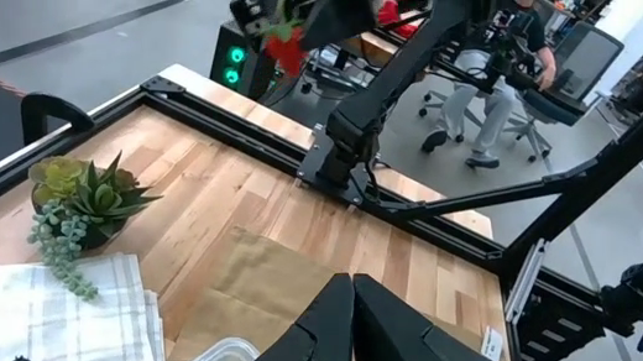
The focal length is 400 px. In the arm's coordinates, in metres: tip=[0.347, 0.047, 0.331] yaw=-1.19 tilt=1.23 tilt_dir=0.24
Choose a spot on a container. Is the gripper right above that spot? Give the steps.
Container: pixel (233, 352)
Spot straight below the gripper: below the image
Error right in the image ≈ 0.005 m
Error up in the image ≈ 0.138 m
Image right, in the arm's axes = (cos(yaw), sin(yaw)) = (cos(-1.19), sin(-1.19)) = (0.372, -0.928)
Image up, in the arm's axes = (-sin(yaw), cos(yaw)) = (0.928, 0.372)
Move = error right × image right + error up × image up = 0.005 × (0.372, -0.928) + 0.138 × (0.928, 0.372) = (0.130, 0.047) m
New position = tip + move = (0.347, 0.047) + (0.130, 0.047) = (0.477, 0.094) m
Length of the move = √(0.130² + 0.047²) = 0.138 m
Lined up (within 0.02 m)? 0.138 ≥ 0.02, so no
